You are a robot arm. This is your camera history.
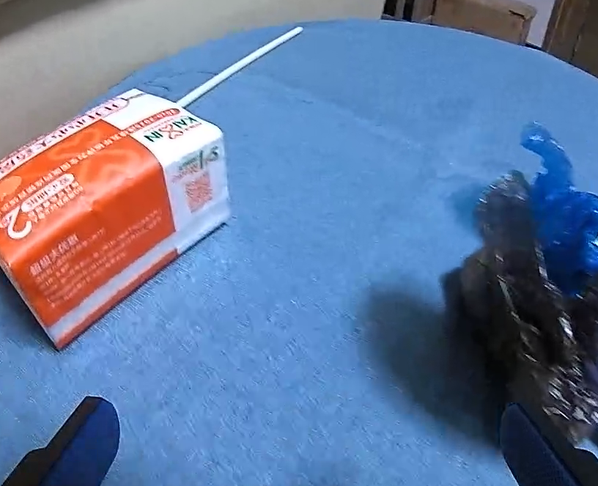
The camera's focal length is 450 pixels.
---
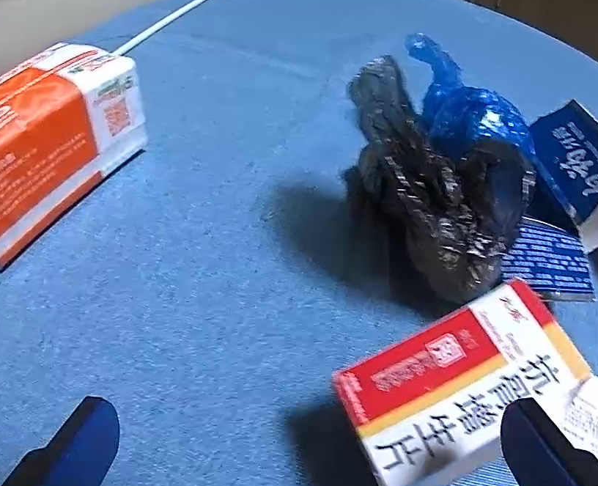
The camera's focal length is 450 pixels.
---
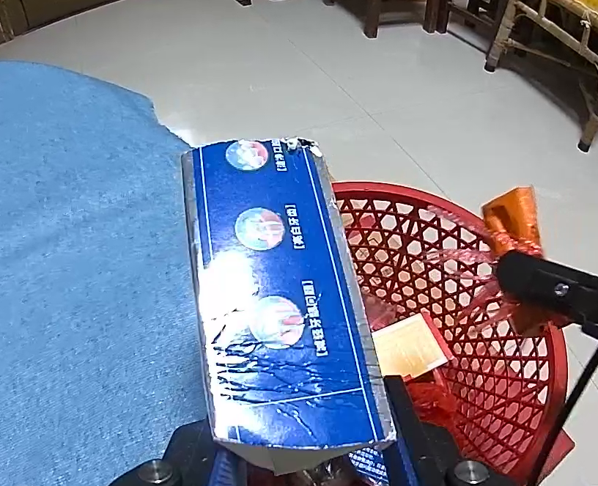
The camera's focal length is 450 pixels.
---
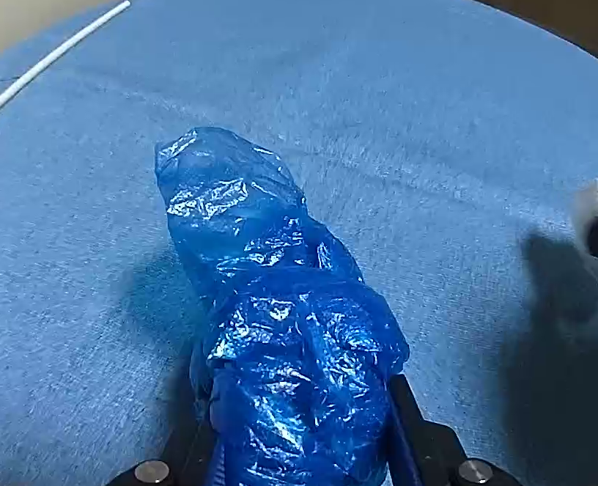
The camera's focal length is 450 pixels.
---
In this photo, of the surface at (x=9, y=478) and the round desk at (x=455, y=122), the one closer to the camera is the surface at (x=9, y=478).
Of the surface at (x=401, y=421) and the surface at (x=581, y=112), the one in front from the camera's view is the surface at (x=401, y=421).
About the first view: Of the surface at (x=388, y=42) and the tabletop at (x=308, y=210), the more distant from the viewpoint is the surface at (x=388, y=42).
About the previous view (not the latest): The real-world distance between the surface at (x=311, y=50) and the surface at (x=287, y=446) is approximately 1.705 meters.
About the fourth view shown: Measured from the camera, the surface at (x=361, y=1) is 0.478 meters away.
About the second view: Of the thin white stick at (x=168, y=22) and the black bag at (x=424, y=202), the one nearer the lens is the black bag.
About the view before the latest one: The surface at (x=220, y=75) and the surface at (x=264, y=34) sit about 0.348 meters from each other.
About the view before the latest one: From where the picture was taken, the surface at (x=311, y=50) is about 1.602 meters away.
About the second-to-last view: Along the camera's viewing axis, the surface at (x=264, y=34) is 1.691 meters out.
